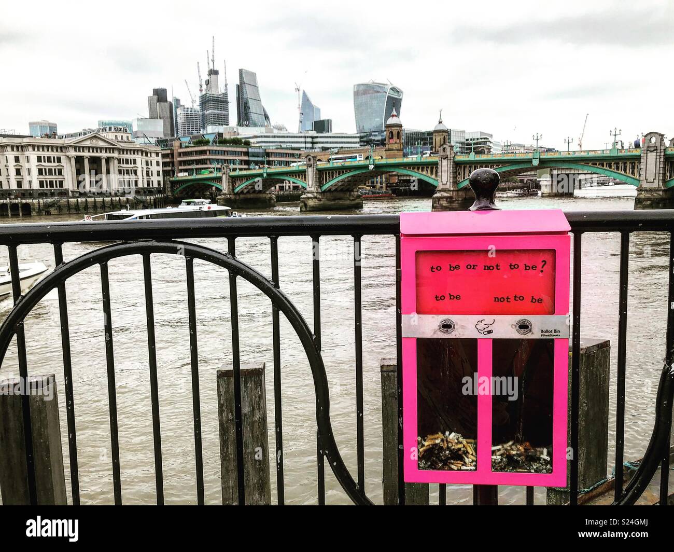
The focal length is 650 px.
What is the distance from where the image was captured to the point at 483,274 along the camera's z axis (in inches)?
69.9

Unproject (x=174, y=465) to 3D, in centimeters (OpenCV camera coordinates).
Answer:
(-140, 164, 560)

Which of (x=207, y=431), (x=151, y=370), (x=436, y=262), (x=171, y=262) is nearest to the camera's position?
(x=436, y=262)

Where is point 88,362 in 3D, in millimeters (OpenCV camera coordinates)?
(-3454, 1207, 9000)

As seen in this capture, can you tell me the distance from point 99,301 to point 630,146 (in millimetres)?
59509

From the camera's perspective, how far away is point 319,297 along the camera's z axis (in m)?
2.04

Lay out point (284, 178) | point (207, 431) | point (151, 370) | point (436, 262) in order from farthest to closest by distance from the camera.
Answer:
1. point (284, 178)
2. point (207, 431)
3. point (151, 370)
4. point (436, 262)

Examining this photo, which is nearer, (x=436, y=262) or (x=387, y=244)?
(x=436, y=262)

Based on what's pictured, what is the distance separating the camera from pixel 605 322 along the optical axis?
10.8 m

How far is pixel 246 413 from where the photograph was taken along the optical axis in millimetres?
2182

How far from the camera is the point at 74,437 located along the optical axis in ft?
7.27

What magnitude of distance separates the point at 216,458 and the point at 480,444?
419 centimetres

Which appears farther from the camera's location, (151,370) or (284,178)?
(284,178)

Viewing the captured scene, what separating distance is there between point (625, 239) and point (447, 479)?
3.01 feet

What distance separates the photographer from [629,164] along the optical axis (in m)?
41.7

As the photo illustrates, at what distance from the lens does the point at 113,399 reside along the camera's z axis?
7.04ft

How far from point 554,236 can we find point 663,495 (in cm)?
106

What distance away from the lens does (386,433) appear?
2.22 m

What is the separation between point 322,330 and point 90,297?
22.2ft

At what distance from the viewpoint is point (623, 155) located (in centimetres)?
4059

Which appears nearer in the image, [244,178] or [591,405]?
[591,405]

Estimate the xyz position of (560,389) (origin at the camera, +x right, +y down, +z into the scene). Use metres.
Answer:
(0.64, 0.33, 1.85)

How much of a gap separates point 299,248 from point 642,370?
1855 cm
